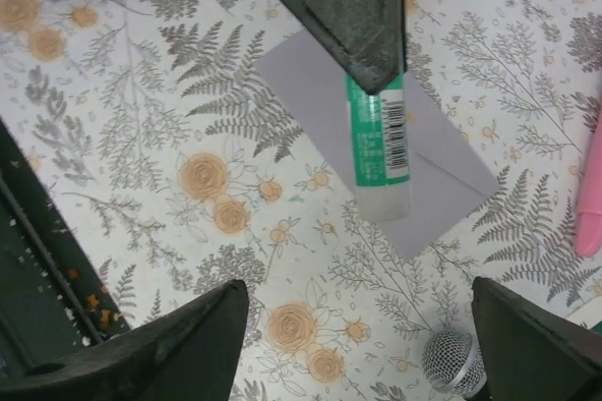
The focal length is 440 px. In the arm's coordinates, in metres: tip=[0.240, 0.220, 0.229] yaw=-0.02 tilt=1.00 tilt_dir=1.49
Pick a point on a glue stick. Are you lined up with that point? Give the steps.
Glue stick: pixel (376, 111)
Going straight down, the gripper lands at: (337, 287)
Error right in the image ≈ 0.004 m
Error up in the image ≈ 0.054 m
Image right, in the arm's axes = (cos(yaw), sin(yaw)) = (cos(-0.02), sin(-0.02)) = (1.000, -0.020)
Image up, in the arm's axes = (-sin(yaw), cos(yaw)) = (0.020, 1.000)
Move = error right × image right + error up × image up = 0.004 × (1.000, -0.020) + 0.054 × (0.020, 1.000) = (0.005, 0.054) m
Goal = tip + move = (0.240, 0.220) + (0.005, 0.054) = (0.245, 0.274) m
Length of the move = √(0.005² + 0.054²) = 0.054 m
Lined up (within 0.02 m)? 0.054 ≥ 0.02, so no
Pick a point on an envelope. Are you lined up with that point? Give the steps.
Envelope: pixel (454, 182)
Going straight down, the gripper lands at: (337, 287)
Error right in the image ≈ 0.102 m
Error up in the image ≈ 0.091 m
Image right, in the arm's axes = (cos(yaw), sin(yaw)) = (cos(-0.02), sin(-0.02)) = (1.000, -0.020)
Image up, in the arm's axes = (-sin(yaw), cos(yaw)) = (0.020, 1.000)
Move = error right × image right + error up × image up = 0.102 × (1.000, -0.020) + 0.091 × (0.020, 1.000) = (0.104, 0.089) m
Goal = tip + move = (0.240, 0.220) + (0.104, 0.089) = (0.344, 0.309) m
Length of the move = √(0.104² + 0.089²) = 0.137 m
Lined up (within 0.02 m)? 0.137 ≥ 0.02, so no
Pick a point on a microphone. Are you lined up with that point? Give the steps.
Microphone: pixel (454, 370)
Going straight down, the gripper lands at: (337, 287)
Error right in the image ≈ 0.084 m
Error up in the image ≈ -0.062 m
Image right, in the arm's axes = (cos(yaw), sin(yaw)) = (cos(-0.02), sin(-0.02)) = (1.000, -0.020)
Image up, in the arm's axes = (-sin(yaw), cos(yaw)) = (0.020, 1.000)
Move = error right × image right + error up × image up = 0.084 × (1.000, -0.020) + (-0.062) × (0.020, 1.000) = (0.083, -0.064) m
Goal = tip + move = (0.240, 0.220) + (0.083, -0.064) = (0.323, 0.156) m
Length of the move = √(0.083² + (-0.064)²) = 0.105 m
Lined up (within 0.02 m)? 0.105 ≥ 0.02, so no
